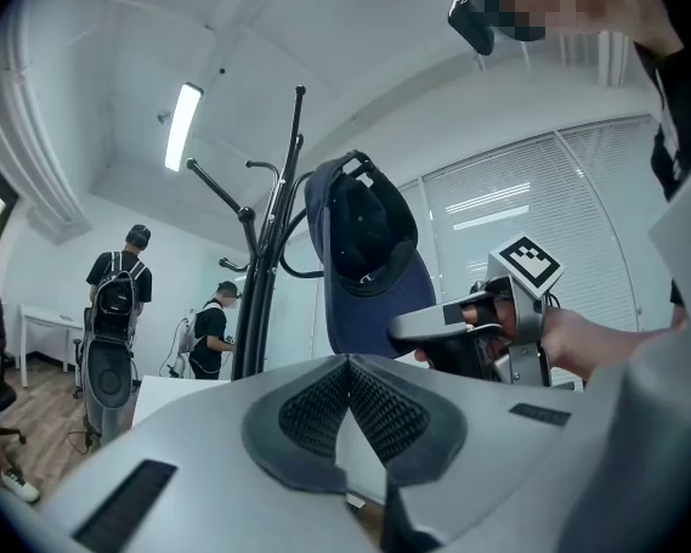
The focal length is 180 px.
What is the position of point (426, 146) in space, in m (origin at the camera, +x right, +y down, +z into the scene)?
(0.721, -1.149, 1.317)

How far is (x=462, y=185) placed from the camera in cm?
107.3

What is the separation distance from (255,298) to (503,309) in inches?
12.79

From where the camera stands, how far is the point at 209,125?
156.4 cm

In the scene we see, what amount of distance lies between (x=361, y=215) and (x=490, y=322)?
0.204 m

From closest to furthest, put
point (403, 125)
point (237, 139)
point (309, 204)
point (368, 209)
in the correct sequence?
point (309, 204) → point (368, 209) → point (403, 125) → point (237, 139)

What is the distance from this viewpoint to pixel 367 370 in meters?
0.092

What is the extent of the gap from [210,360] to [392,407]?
6.560ft

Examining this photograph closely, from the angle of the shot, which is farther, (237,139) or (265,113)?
(237,139)

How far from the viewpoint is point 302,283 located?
1.973m

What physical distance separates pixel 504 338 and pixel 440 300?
3.320 ft

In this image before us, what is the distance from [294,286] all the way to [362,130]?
2.100 metres

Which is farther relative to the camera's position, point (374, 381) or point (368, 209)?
point (368, 209)

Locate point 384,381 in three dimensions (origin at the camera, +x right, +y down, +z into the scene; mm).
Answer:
(18, 49, 78)

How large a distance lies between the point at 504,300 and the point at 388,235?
0.566 feet

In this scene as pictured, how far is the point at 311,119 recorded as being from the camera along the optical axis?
5.680ft

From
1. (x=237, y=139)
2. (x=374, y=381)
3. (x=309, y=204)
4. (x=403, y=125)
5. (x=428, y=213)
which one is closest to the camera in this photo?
(x=374, y=381)

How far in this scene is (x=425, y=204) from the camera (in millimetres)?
1241

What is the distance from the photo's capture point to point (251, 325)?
0.883 feet

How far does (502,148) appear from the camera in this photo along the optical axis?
2.869ft

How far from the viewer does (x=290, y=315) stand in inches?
78.30

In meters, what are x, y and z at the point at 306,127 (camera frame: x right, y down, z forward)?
(-0.488, -1.820, 1.818)
